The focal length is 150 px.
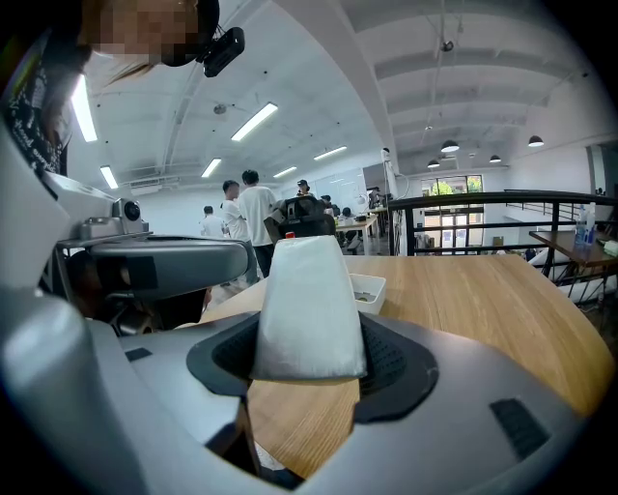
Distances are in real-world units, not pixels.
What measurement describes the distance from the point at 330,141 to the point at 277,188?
295.5 centimetres

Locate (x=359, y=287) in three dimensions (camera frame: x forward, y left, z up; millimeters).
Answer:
(448, -158, -145)

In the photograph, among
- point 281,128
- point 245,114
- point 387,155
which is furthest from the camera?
point 281,128

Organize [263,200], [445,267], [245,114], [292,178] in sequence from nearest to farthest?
[445,267] < [263,200] < [245,114] < [292,178]

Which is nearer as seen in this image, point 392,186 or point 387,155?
point 387,155

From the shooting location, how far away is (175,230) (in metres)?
3.755

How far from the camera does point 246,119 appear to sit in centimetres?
281.8

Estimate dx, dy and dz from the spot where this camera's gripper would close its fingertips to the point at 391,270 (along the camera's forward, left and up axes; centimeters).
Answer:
(44.8, -34.1, -6.1)

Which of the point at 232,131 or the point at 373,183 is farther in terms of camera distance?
the point at 373,183

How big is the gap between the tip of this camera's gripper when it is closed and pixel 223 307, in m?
0.553

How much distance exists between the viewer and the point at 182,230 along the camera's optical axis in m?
3.927

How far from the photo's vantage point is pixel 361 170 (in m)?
4.758

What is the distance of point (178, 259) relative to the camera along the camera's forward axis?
6.4cm

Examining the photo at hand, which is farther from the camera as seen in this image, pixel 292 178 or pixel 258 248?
pixel 292 178

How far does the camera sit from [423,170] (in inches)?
181.29

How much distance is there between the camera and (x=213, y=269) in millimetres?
79

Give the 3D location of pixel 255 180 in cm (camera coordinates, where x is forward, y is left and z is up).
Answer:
(152.5, 63.0, 70.9)

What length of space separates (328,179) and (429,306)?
572.6 centimetres

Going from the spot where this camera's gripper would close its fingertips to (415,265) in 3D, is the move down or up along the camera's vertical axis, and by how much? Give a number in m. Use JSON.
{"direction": "down", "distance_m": 0.044}

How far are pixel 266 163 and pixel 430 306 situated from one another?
22.043 ft

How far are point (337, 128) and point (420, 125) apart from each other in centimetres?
268.5

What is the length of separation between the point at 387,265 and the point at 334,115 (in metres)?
4.637

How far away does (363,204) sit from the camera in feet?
16.037

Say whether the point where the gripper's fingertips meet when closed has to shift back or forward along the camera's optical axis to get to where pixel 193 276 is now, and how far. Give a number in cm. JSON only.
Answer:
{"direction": "back", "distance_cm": 3.5}

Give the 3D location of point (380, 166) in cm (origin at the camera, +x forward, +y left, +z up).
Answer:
(442.4, -241.0, 261.7)

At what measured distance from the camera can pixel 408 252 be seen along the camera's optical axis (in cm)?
108.9

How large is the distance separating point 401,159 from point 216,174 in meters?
7.346
